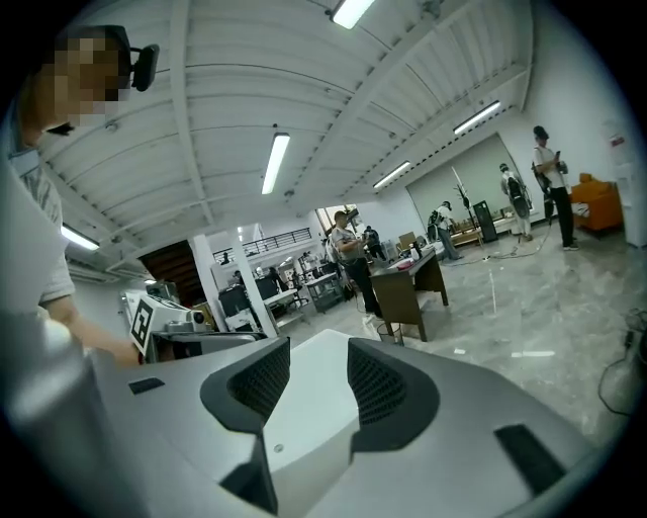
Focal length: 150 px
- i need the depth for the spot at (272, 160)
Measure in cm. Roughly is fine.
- Around 174 cm
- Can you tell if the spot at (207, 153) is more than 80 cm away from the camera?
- Yep
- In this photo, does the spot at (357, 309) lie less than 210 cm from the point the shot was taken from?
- Nope
